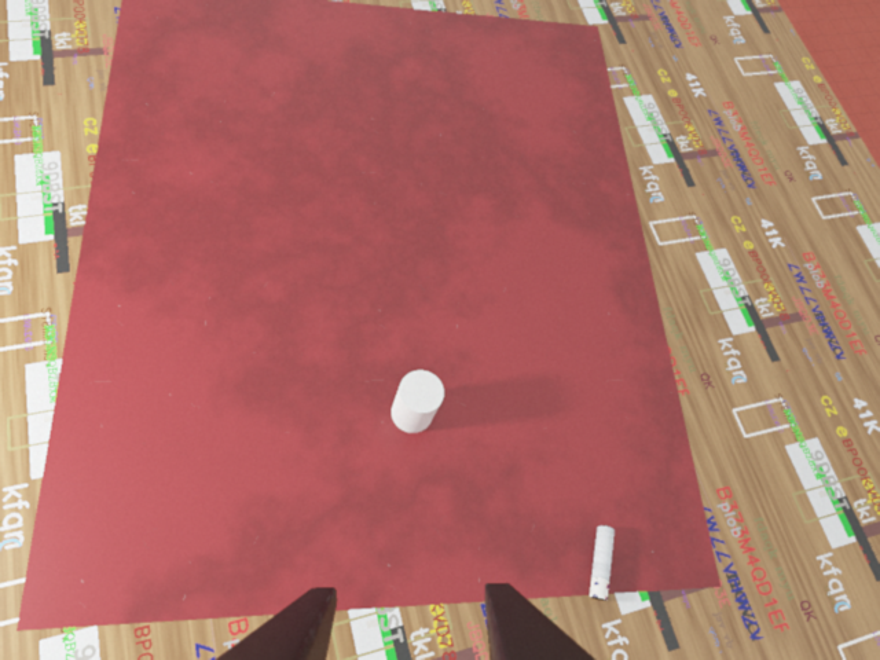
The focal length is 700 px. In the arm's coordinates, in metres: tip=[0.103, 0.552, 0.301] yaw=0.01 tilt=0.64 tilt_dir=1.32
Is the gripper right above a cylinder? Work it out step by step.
Cylinder: at (417, 400)
Where the gripper would land, going straight down: (346, 633)
Offset right in the picture ≈ 0.037 m
Offset up in the picture ≈ 0.130 m
Picture right, in the arm's axes = (cos(yaw), sin(yaw)) = (cos(0.01), sin(0.01)) = (1.000, 0.010)
Picture up, in the arm's axes = (-sin(yaw), cos(yaw)) = (-0.010, 1.000)
Move = offset right * picture right + offset up * picture up = 0.037 * (1.000, 0.010) + 0.130 * (-0.010, 1.000) = (0.036, 0.130) m
New position = tip + move = (0.103, 0.552) + (0.036, 0.130) = (0.139, 0.682) m
Length of the move = sqrt(0.036^2 + 0.130^2) = 0.135 m
Lined up (within 0.02 m)? 0.135 >= 0.02, so no
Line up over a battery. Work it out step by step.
Battery: at (601, 563)
Where the gripper would land, going straight down: (346, 633)
Offset right in the picture ≈ 0.157 m
Offset up in the picture ≈ 0.037 m
Picture right, in the arm's axes = (cos(yaw), sin(yaw)) = (cos(0.01), sin(0.01)) = (1.000, 0.010)
Picture up, in the arm's axes = (-sin(yaw), cos(yaw)) = (-0.010, 1.000)
Move = offset right * picture right + offset up * picture up = 0.157 * (1.000, 0.010) + 0.037 * (-0.010, 1.000) = (0.157, 0.039) m
New position = tip + move = (0.103, 0.552) + (0.157, 0.039) = (0.260, 0.591) m
Length of the move = sqrt(0.157^2 + 0.039^2) = 0.162 m
Lined up before the move (within 0.02 m)? 0.162 >= 0.02, so no
